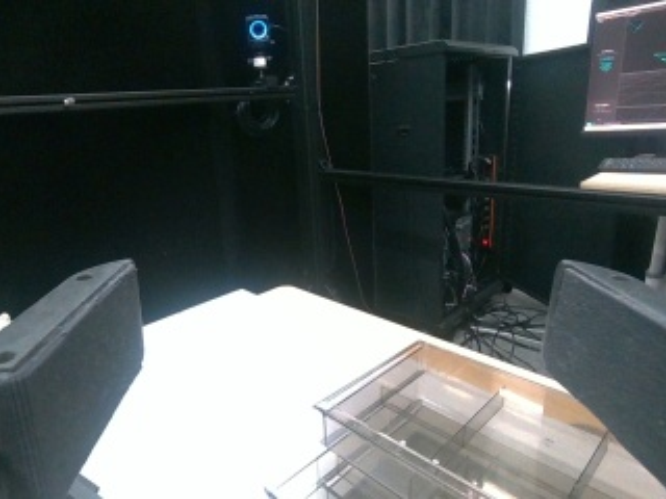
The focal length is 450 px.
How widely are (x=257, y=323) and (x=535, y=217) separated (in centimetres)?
163.2

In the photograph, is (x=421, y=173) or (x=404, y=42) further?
(x=404, y=42)

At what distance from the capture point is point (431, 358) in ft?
1.324

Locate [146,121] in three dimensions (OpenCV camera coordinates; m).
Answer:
(-0.491, -0.338, 1.148)

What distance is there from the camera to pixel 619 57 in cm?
139.8

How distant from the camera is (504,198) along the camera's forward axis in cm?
116.6

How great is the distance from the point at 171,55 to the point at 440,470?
121.8 centimetres

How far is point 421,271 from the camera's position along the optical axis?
5.794 feet

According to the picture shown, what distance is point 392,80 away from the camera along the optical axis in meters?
1.666

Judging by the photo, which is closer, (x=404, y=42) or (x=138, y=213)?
(x=138, y=213)

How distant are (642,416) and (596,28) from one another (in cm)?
166.7

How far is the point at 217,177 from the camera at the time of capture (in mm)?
1338

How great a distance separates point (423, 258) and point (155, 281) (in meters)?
0.987

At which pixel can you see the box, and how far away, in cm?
(465, 431), 33.3 cm

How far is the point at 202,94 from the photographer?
1.226 metres

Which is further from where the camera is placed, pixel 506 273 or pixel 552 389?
pixel 506 273

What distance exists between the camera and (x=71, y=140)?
101.5 centimetres

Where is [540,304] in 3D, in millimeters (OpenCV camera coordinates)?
(937, 252, 2156)
